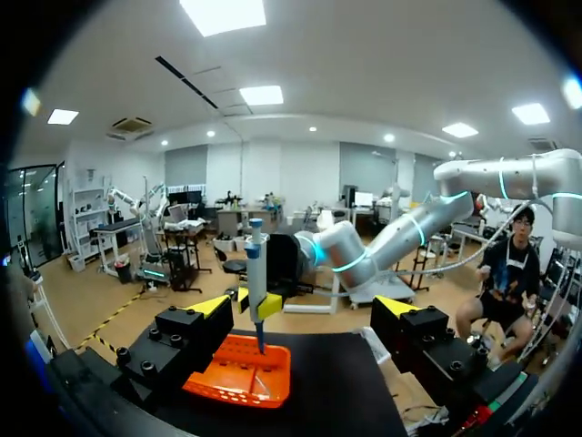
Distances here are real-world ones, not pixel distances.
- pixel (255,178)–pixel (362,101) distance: 3.2 m
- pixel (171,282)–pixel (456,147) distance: 6.2 m
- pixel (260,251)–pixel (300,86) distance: 2.8 m
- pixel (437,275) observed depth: 2.5 m
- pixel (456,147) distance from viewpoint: 3.3 m
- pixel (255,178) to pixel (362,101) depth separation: 2.3 m
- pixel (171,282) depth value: 2.0 m
